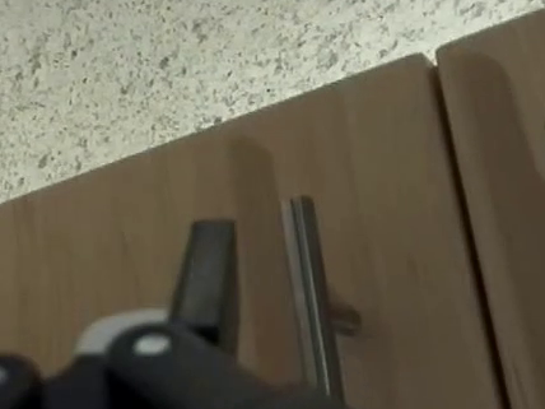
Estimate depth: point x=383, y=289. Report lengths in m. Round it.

It's 0.32 meters away.

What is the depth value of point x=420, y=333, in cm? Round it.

Somewhere near 31 centimeters.

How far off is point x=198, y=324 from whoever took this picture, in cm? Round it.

Close to 12 centimeters.

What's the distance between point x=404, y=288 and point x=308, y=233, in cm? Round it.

4 centimeters

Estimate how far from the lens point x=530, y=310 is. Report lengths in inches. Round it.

11 inches from the camera.

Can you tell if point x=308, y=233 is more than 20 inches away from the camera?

No.

